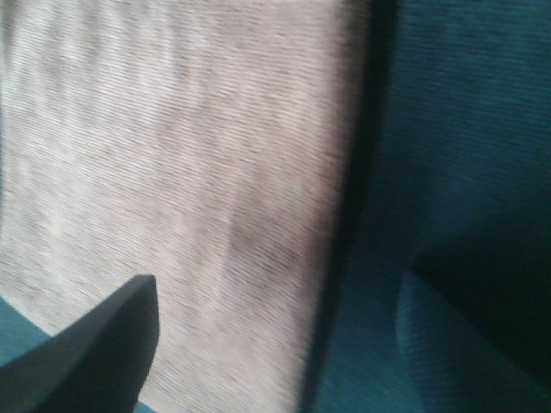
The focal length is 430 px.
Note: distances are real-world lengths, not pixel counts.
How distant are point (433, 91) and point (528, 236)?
42mm

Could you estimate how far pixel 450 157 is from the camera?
0.364ft

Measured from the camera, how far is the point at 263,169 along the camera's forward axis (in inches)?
5.40

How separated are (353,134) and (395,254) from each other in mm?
36

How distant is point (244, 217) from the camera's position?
14.4 centimetres

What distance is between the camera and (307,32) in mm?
123

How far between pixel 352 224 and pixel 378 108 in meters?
0.034

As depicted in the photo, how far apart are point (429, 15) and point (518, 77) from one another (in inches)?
1.04

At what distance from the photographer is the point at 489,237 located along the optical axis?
10.9 cm

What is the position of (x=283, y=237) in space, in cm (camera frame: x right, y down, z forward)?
(0.3, 1.4, 13.7)

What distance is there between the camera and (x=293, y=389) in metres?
0.144

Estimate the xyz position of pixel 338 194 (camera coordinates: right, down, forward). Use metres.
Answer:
(0.018, 0.001, 0.126)

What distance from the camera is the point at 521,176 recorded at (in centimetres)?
10.4

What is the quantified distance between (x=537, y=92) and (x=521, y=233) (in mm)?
34

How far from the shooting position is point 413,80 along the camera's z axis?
113 mm

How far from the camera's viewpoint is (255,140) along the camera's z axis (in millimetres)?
137

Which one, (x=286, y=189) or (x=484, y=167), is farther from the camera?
(x=286, y=189)

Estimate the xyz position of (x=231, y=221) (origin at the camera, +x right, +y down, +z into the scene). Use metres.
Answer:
(-0.015, 0.010, 0.147)

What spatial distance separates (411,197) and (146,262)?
106 millimetres

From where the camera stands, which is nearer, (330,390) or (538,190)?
(538,190)
